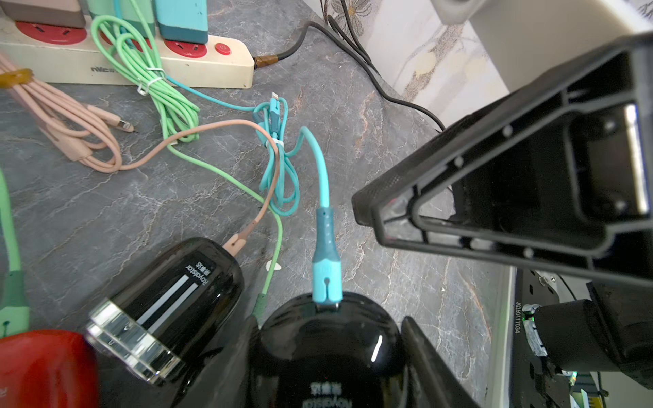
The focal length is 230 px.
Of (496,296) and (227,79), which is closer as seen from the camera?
(227,79)

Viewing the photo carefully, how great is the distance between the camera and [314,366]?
6.4 centimetres

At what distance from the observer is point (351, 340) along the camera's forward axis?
67 millimetres

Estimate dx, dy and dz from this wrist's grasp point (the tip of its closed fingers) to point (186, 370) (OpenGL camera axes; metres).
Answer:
(-0.079, -0.036, -0.028)

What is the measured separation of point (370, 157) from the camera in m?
0.323

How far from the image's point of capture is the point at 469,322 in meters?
0.254

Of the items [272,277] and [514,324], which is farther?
[514,324]

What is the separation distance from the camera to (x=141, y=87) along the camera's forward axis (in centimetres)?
18.2

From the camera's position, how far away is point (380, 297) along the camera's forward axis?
0.219 metres

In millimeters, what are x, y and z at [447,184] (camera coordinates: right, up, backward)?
(36, 5, -71)

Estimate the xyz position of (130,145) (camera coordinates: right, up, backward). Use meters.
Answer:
(-0.164, 0.043, -0.186)

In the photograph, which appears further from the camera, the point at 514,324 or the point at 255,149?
the point at 514,324

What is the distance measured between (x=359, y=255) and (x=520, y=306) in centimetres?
22.8

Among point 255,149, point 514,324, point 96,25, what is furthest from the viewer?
point 514,324

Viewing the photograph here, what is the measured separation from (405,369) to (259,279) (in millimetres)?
136

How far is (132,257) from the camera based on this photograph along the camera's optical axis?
0.152 meters

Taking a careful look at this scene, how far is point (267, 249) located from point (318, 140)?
15.3 centimetres

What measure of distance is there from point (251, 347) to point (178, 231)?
13.3 centimetres

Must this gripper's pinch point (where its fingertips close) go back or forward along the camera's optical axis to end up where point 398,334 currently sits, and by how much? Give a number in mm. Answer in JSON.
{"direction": "back", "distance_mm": 19}

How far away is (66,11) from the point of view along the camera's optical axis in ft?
0.548

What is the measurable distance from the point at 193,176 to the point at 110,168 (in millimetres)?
52

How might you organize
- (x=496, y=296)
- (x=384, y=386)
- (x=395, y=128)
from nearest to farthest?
(x=384, y=386) → (x=496, y=296) → (x=395, y=128)

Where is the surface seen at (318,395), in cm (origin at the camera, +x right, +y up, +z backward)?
(-0.4, -4.9, -6.2)

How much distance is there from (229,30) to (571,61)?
1.259 ft

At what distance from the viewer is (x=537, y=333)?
0.261 m

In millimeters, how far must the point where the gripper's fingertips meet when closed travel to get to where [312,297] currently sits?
25

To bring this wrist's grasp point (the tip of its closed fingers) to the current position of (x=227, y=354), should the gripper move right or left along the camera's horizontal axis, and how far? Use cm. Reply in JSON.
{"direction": "left", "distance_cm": 3.0}
